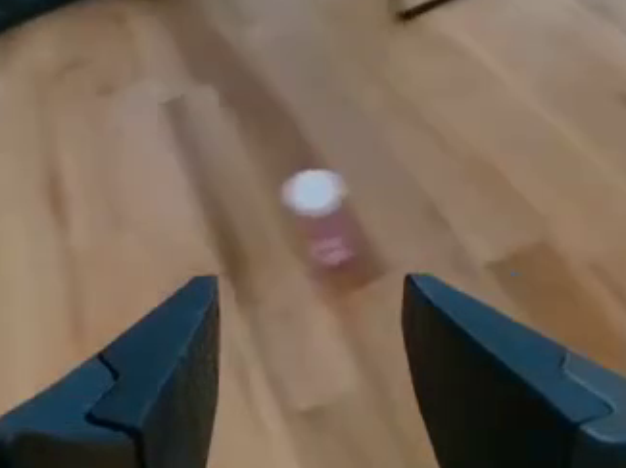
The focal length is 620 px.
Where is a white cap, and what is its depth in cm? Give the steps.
Position in the image: (315, 185)
Edge pixels: (283, 192), (344, 192)
Size in pixels = 344 - 283 = 61 px
Actual size ≈ 3.2 cm
Distance from the camera = focal length * actual size / size in pixels = 620 * 3.2 / 61 = 32.5 cm
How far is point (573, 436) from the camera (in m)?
0.059
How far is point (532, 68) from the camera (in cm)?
42.2
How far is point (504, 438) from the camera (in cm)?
7.1
